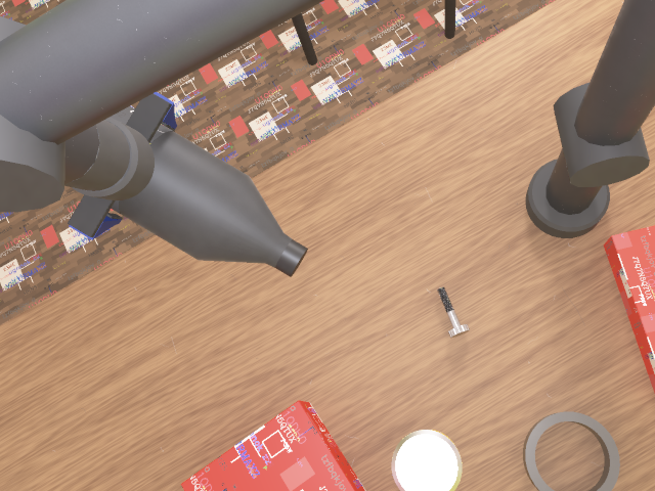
How far into the scene is pixel (635, 73), counting from the camera in mm? Reply in plain English.
=> In camera coordinates, pixel (635, 73) has a depth of 434 mm.
For this image, determine the depth of the bolt at (451, 315). Measure in mm. Reply in plain English.
=> Measured from the camera, the bolt at (451, 315) is 726 mm away.
What is the true 3D distance from pixel (62, 106) to the bolt at (451, 315) in mm? Reply in plain English.
=> Going straight from pixel (62, 106) to the bolt at (451, 315) covers 523 mm.
Which lies at a shorter distance from the camera: pixel (468, 41) or the can at (427, 462)? Reply in plain English.
=> Comparing pixel (468, 41) and the can at (427, 462), the smaller distance from the camera belongs to the can at (427, 462).
the depth at pixel (7, 198) in mm? Reply in plain English.
=> The range from the camera to pixel (7, 198) is 338 mm.
